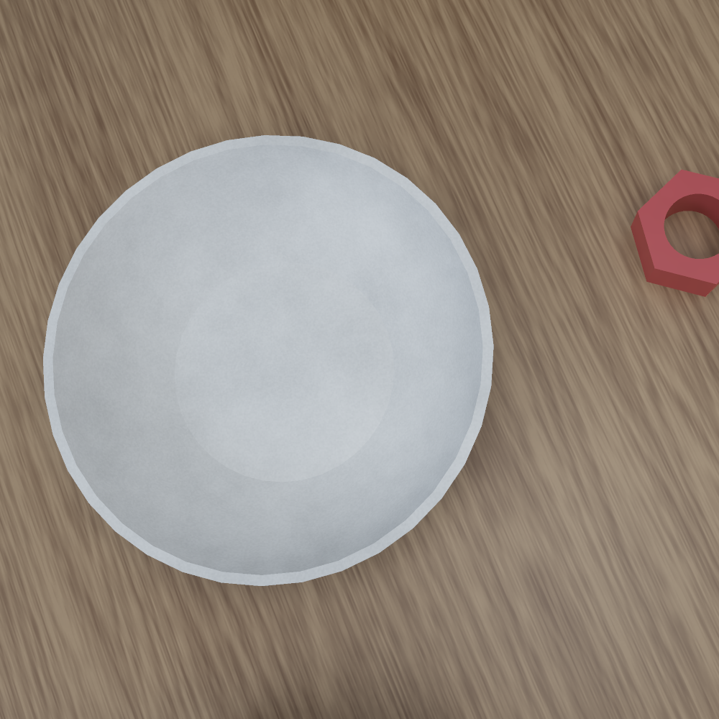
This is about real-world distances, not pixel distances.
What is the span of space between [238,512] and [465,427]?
77 millimetres

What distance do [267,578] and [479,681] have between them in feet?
0.248

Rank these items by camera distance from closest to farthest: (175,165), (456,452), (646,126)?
1. (456,452)
2. (175,165)
3. (646,126)

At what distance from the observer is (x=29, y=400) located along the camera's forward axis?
0.361 metres

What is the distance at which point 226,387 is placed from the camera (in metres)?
0.350

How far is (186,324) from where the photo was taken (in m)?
0.355

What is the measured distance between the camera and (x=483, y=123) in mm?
360

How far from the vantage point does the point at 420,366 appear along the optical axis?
13.32 inches

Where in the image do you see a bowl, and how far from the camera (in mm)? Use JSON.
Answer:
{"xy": [268, 360], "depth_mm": 350}

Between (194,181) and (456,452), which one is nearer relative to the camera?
(456,452)

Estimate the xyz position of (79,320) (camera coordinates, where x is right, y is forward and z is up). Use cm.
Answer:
(-8.5, 33.4, 1.2)

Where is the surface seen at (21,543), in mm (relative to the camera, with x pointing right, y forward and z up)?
(-109, 353, -59)

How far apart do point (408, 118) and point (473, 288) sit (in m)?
0.079

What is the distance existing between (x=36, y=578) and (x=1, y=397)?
2.39 inches

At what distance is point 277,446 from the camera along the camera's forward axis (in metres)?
0.345

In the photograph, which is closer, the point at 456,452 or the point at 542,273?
the point at 456,452

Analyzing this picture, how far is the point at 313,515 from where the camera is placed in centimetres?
33.1

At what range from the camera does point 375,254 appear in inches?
13.54
